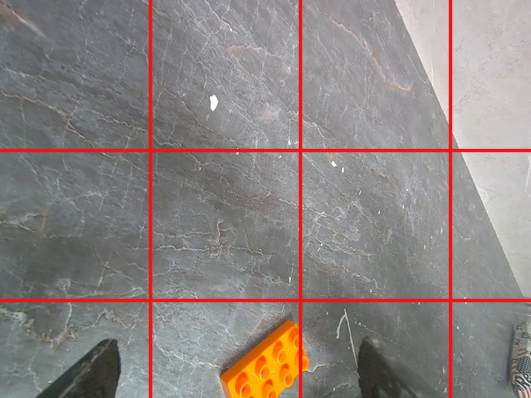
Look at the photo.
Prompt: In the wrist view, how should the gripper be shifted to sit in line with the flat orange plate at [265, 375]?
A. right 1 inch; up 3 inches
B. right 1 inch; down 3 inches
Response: B. right 1 inch; down 3 inches

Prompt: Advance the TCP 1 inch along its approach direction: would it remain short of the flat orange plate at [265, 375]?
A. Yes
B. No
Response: A. Yes

